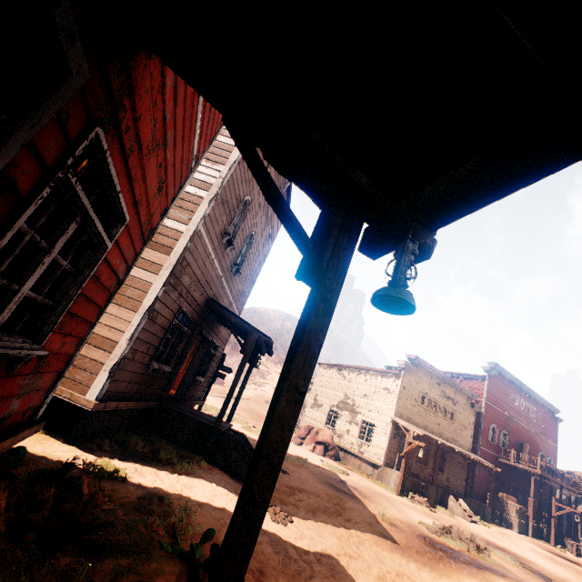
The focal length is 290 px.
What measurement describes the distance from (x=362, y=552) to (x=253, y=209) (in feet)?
31.7

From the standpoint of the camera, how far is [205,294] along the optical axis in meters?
8.52

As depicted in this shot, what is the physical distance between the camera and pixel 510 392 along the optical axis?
96.2ft

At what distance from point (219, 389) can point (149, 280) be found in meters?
34.2

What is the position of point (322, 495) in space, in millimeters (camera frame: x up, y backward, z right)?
(-6725, -9586, 1033)

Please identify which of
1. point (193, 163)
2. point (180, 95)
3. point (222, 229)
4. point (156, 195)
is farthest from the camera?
point (222, 229)

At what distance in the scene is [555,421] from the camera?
33719 millimetres

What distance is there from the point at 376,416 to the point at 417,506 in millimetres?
6392

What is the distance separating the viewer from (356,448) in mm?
21453

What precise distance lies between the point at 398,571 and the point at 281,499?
293 cm

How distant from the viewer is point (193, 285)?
24.4 ft

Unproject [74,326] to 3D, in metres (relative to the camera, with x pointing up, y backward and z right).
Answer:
(-0.40, -3.22, -2.40)

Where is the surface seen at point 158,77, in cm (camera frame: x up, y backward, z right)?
(171, -233, -106)

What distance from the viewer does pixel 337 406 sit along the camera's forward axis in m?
25.0

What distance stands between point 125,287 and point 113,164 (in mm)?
4169

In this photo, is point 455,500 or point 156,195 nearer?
point 156,195

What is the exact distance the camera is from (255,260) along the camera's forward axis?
42.7 feet

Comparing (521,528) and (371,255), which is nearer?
(371,255)

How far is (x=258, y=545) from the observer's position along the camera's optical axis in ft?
14.3

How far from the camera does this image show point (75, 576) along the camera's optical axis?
8.03 feet

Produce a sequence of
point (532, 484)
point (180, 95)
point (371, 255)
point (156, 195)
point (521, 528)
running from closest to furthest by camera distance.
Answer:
point (371, 255)
point (180, 95)
point (156, 195)
point (521, 528)
point (532, 484)

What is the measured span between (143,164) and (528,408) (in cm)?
4100

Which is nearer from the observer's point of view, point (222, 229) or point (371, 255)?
point (371, 255)
